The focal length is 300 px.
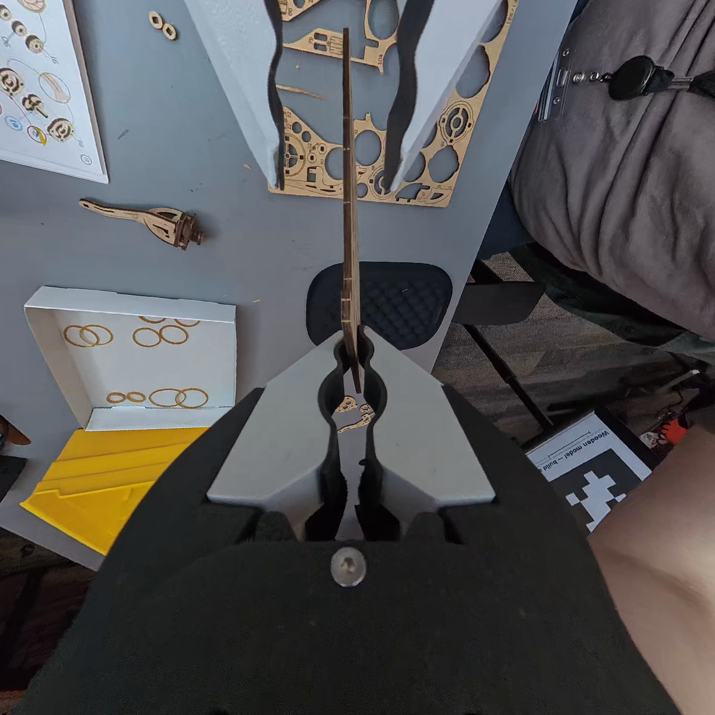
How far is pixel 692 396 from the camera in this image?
2.527 meters

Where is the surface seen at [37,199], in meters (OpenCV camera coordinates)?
(-0.252, -0.124, 0.236)

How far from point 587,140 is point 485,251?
8.91 inches

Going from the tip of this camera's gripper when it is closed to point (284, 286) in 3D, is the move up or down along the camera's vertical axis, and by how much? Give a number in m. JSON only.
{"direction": "up", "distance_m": 0.065}

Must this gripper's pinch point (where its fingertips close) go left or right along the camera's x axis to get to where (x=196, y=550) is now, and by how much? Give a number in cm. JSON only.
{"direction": "left", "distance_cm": 2.9}

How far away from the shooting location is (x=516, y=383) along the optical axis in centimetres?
81.6

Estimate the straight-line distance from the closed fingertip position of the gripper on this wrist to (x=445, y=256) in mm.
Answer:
256

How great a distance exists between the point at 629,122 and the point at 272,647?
18.50 inches

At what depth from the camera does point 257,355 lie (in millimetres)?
397

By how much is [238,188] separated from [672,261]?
16.72 inches

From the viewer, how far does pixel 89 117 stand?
0.207 meters

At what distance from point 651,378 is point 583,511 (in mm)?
2590

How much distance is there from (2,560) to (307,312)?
10.549ft

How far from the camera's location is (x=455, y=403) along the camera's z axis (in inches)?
3.52

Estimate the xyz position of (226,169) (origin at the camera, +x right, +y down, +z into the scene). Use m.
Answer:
(-0.110, -0.157, 0.251)

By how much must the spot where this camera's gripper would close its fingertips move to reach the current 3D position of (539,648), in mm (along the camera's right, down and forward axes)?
(26, 55, -111)

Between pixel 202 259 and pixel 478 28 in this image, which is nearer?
pixel 478 28

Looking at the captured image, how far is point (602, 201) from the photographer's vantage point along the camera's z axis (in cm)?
34.1

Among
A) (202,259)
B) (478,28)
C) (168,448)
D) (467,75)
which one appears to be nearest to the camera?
(478,28)

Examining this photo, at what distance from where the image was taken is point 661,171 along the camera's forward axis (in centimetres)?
28.7

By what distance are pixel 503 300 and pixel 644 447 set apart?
0.386m

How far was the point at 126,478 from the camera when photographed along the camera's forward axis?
14.03 inches

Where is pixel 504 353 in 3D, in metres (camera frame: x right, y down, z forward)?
(0.857, -0.025, 1.745)

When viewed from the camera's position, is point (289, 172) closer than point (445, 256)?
Yes

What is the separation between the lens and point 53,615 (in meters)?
2.359

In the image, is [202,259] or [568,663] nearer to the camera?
[568,663]

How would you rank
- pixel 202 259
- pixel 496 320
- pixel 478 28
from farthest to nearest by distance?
pixel 496 320
pixel 202 259
pixel 478 28
